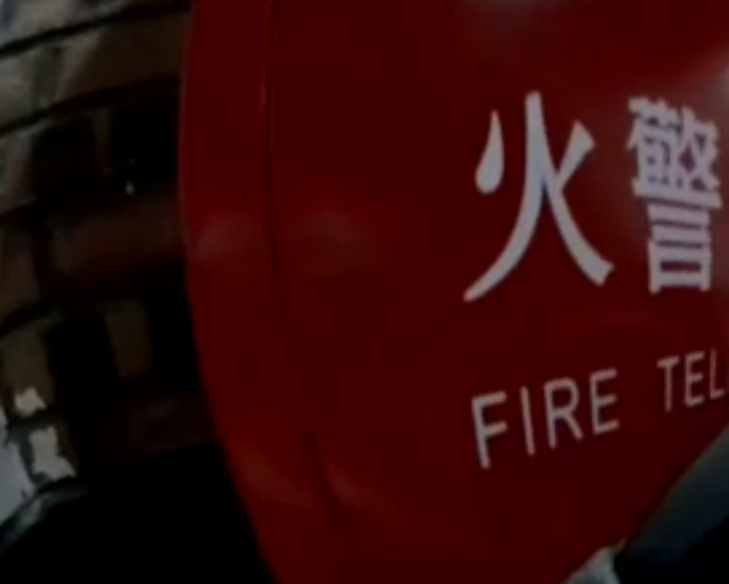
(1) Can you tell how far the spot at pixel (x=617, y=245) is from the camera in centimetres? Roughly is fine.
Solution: 9 centimetres
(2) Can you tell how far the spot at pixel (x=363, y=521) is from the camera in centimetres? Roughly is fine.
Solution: 8 centimetres
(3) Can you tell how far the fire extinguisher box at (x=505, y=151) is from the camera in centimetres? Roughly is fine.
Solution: 9 centimetres
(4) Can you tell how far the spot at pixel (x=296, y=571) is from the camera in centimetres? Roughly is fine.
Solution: 8 centimetres
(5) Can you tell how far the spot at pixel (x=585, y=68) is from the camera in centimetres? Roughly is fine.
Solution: 10 centimetres
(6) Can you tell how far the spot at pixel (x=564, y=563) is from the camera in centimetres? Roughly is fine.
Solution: 9 centimetres
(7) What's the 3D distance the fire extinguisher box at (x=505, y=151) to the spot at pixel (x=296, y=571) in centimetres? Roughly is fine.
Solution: 10 centimetres
